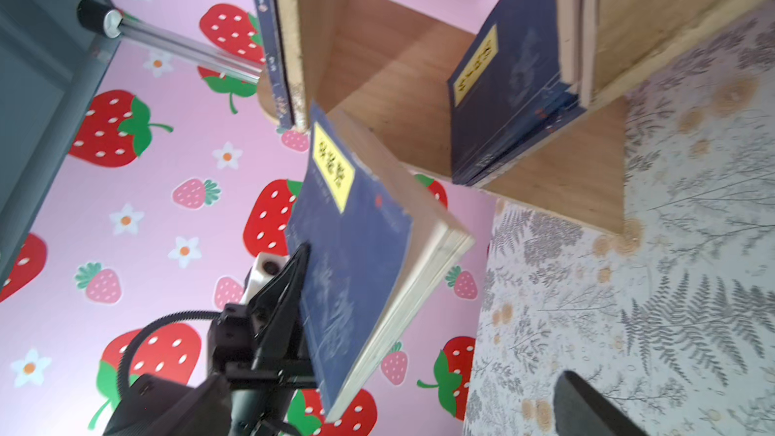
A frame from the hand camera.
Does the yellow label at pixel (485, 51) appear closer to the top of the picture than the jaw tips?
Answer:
yes
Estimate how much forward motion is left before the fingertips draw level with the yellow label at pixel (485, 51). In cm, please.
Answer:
30.1 cm
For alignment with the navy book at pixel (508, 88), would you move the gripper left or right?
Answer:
right
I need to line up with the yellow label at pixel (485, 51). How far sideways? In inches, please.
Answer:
right 3.5 in
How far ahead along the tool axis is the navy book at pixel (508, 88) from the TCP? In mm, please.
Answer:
235 mm
